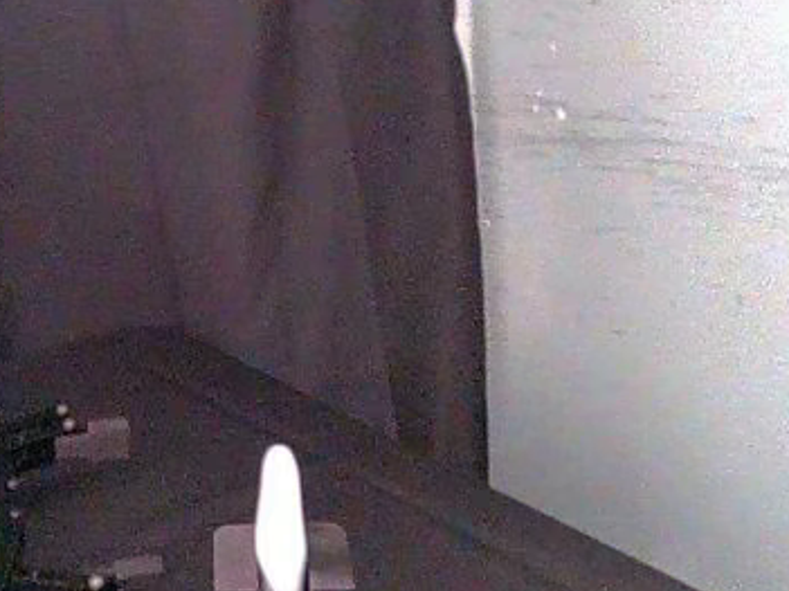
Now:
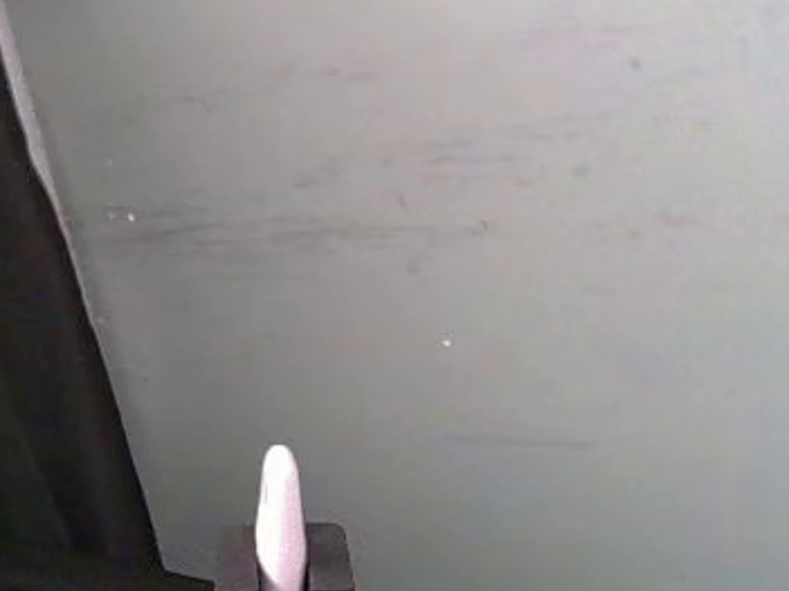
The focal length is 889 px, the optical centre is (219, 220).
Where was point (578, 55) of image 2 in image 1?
out of view
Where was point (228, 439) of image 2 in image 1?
[607, 383]
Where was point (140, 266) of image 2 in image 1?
[556, 171]
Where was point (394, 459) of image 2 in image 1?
out of view
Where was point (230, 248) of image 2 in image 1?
[688, 172]
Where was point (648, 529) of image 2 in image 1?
out of view
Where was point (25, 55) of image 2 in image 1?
out of view
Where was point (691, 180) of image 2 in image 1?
out of view
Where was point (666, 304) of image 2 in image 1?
out of view
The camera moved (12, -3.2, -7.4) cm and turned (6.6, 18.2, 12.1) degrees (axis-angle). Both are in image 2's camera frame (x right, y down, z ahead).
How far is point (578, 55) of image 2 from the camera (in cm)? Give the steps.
Same point in image 1: out of view, so can't triangulate
Estimated depth ≈ 63.6 cm
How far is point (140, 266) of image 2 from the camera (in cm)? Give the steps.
Same point in image 1: (556, 171)
Lens distortion: small
Without the rotation = (556, 171) rotated by (-6.6, -18.2, -12.1) degrees = (254, 237)
Parallax in x = 254 - 140 = 114 px
Pixels from centre = 254 - 219 = 35 px
Depth = (focal length × move right - pixels from centre × move ahead) / parallax = (889 × 12 - 35 × (-7.4)) / 114 = (10668 - (-259)) / 114 = 10927 / 114 = 95.9 cm
